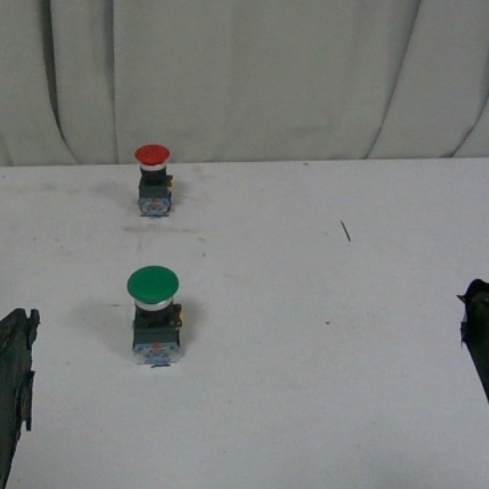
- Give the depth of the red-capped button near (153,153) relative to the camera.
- about 0.579 m
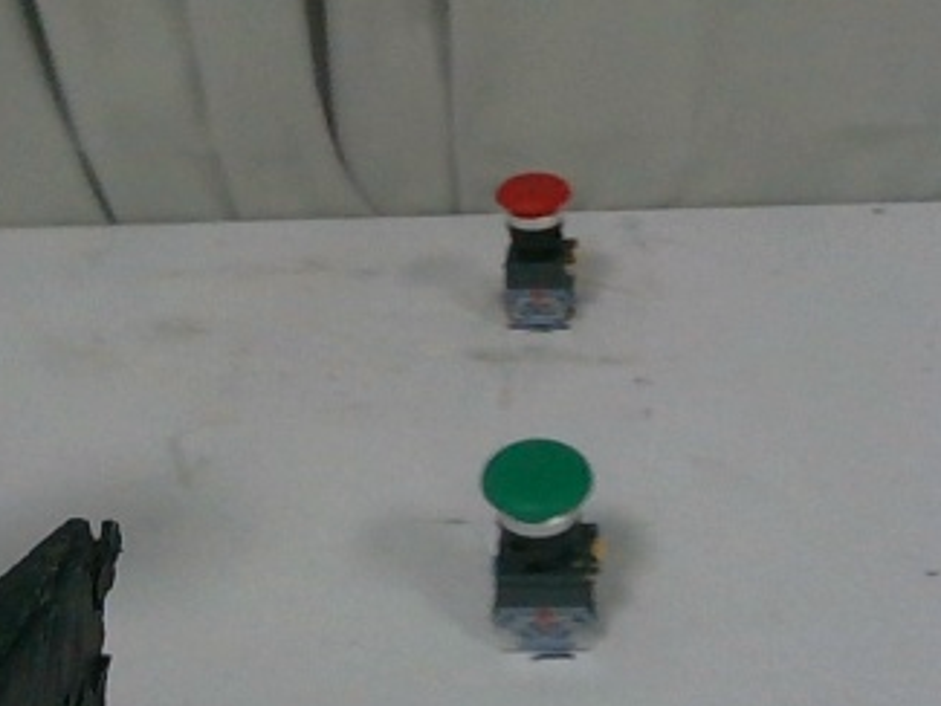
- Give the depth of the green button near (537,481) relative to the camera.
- about 0.396 m
